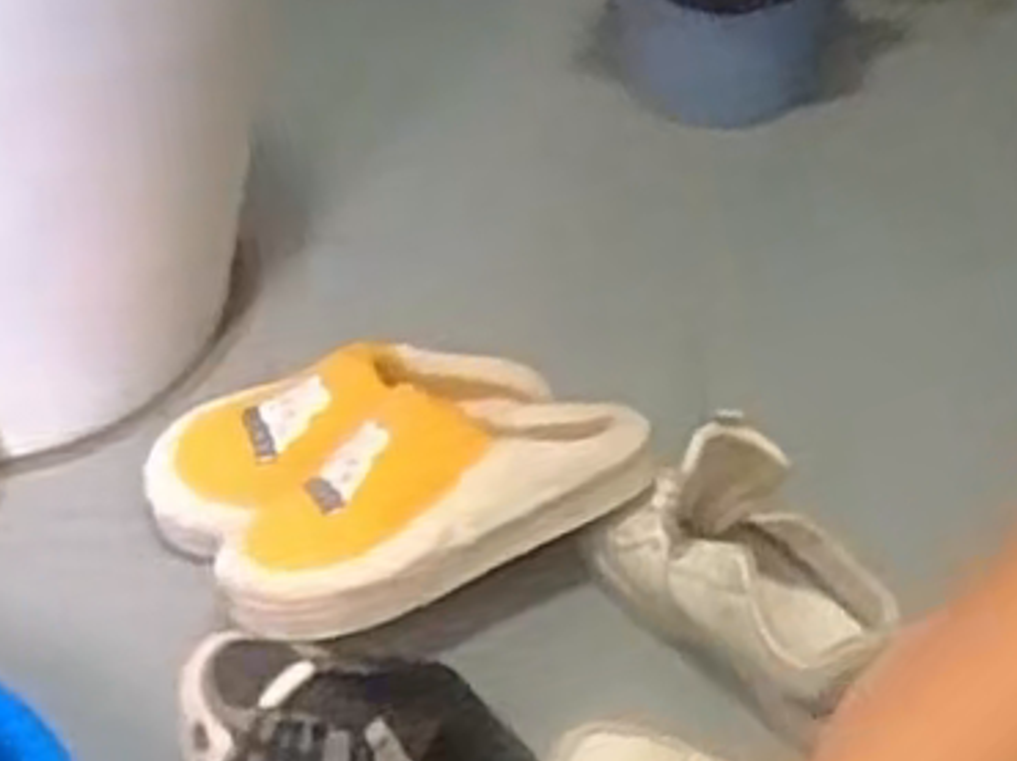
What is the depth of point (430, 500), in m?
0.940
